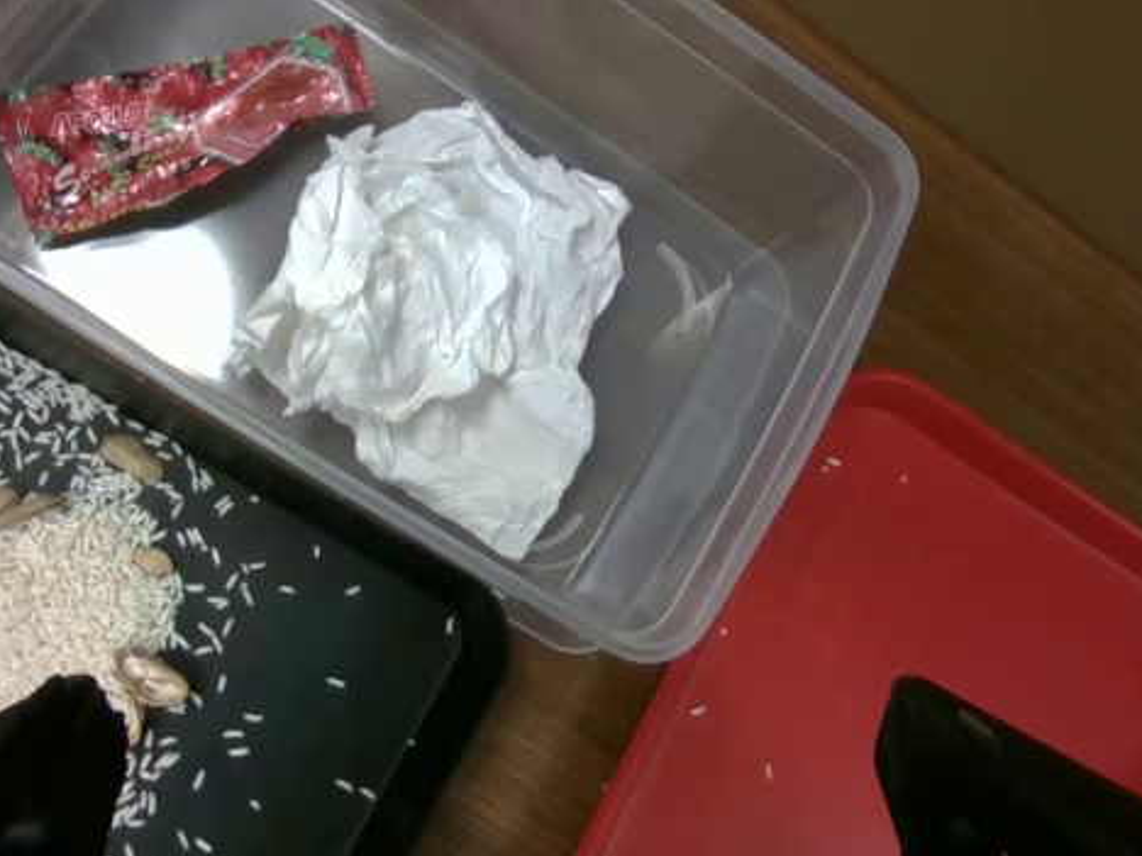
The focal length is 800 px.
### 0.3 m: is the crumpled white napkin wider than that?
no

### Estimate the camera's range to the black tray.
around 0.284 m

